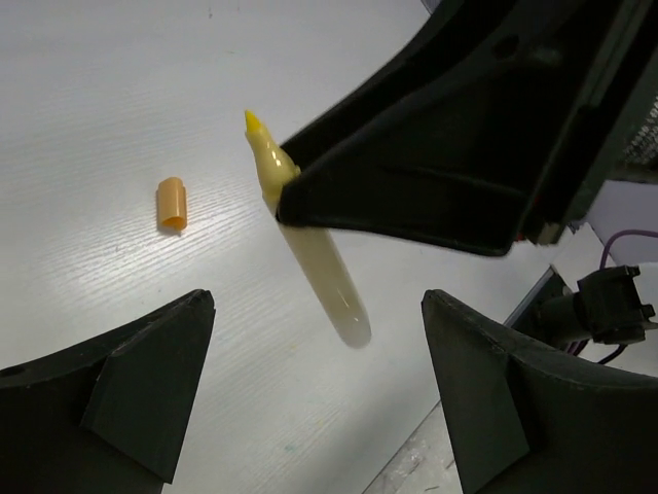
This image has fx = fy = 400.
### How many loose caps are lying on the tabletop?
There is one loose cap on the tabletop.

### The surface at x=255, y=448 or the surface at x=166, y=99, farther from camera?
the surface at x=166, y=99

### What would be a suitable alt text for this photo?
A black robot gripper holds an uncapped yellow marker above a white table, with an orange cap lying nearby.

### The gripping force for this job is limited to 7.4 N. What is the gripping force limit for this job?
The gripping force limit is 7.4 N.

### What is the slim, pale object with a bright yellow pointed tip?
An uncapped yellow marker or highlighter

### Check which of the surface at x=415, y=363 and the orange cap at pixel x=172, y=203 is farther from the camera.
the surface at x=415, y=363

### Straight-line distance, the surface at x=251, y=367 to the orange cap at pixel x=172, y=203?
around 154 mm

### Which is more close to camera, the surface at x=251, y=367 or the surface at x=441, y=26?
the surface at x=441, y=26

